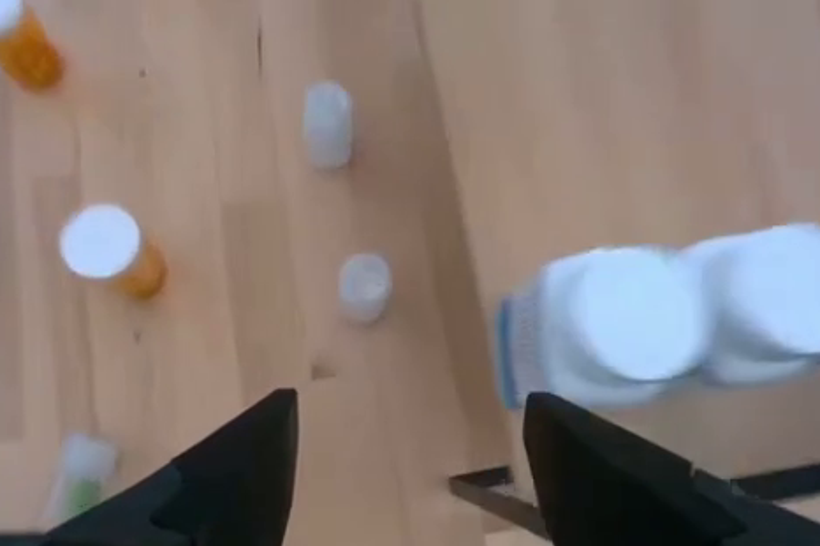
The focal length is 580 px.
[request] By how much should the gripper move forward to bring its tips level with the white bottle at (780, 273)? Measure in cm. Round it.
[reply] 6 cm
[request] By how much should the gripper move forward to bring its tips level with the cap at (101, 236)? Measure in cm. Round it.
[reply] 22 cm
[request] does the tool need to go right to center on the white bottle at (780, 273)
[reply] yes
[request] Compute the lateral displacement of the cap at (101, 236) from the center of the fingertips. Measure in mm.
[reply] left by 160 mm
